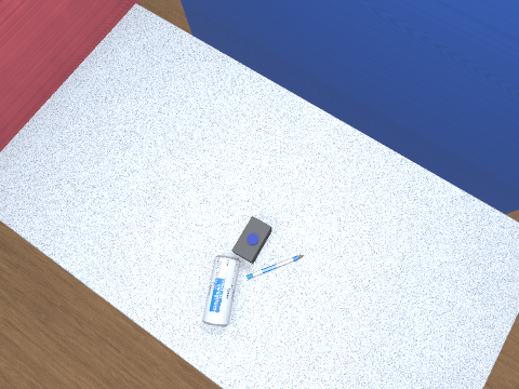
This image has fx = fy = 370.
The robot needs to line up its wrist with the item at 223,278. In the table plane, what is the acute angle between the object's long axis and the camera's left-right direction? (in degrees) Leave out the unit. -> 80
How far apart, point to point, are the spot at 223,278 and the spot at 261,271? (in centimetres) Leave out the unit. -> 8.6
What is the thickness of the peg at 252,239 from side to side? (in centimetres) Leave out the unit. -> 2.3
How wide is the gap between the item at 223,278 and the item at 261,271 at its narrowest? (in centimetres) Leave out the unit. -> 2.1
